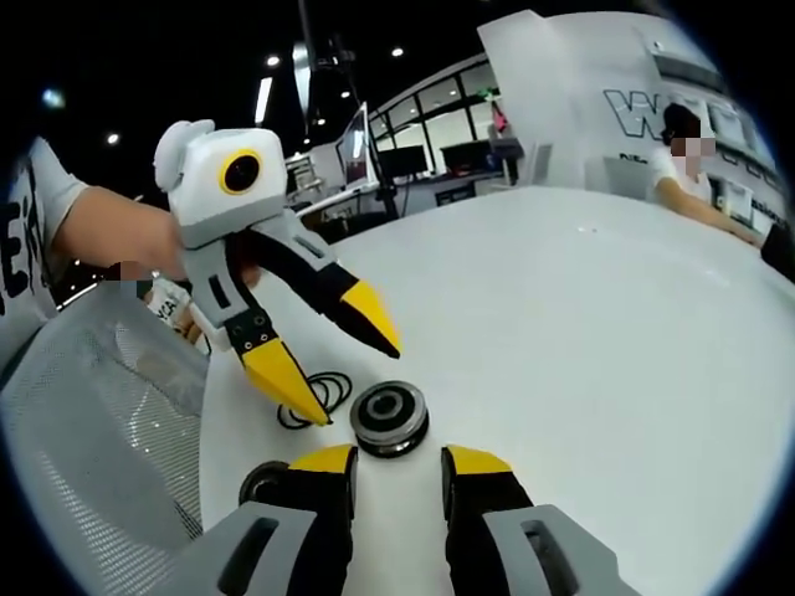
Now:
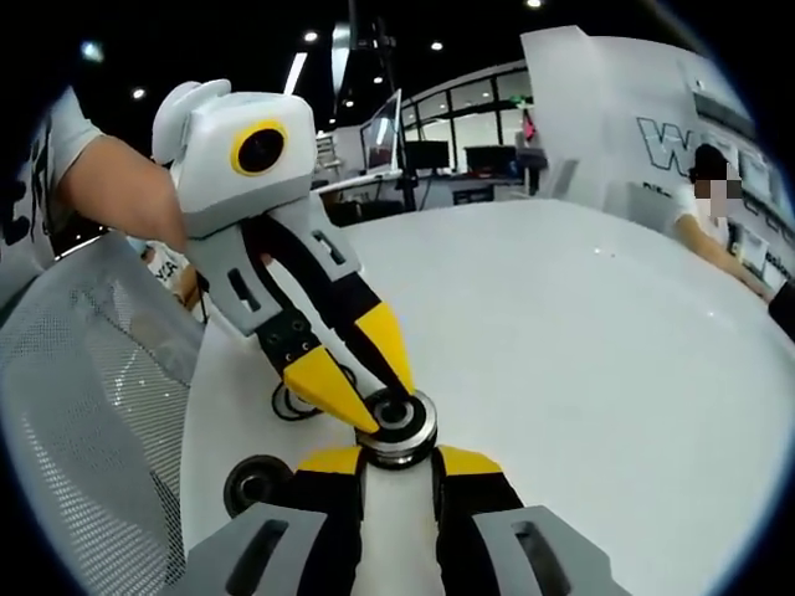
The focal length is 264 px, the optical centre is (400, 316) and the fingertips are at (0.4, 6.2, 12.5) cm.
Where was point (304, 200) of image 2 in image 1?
[282, 213]
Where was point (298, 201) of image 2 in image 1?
[278, 216]
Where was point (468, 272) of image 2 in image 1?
[452, 269]
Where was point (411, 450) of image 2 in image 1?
[403, 437]
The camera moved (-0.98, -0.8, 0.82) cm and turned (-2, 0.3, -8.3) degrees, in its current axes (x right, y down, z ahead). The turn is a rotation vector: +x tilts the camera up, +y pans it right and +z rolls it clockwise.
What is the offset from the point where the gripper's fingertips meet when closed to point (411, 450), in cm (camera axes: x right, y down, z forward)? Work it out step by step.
Match in image 1: (403, 437)
Lens distortion: too large to triangulate
Depth ≈ 10.8 cm
Right of the camera ≈ 0.5 cm
Down from the camera ≈ 6.0 cm
From the fingertips = (right, down, depth) - fingertips = (0.5, 6.0, 10.8) - (0.4, 6.2, 12.5) = (0.1, -0.2, -1.7) cm
Between the fingers? yes
